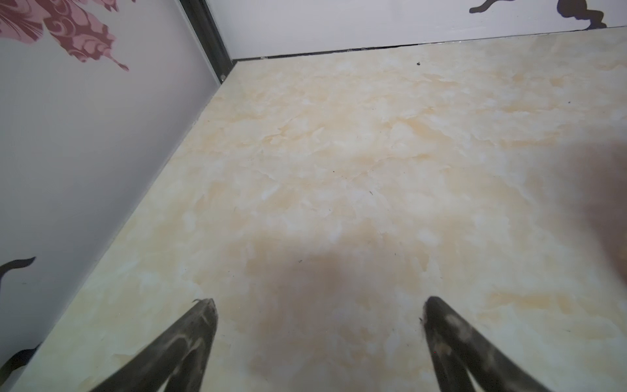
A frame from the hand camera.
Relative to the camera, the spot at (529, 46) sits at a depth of 31.2 centimeters.
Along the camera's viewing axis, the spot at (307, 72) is 36.6 centimeters out.
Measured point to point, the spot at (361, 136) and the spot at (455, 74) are 16.7 centimeters apart.
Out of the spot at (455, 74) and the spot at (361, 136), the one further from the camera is the spot at (455, 74).
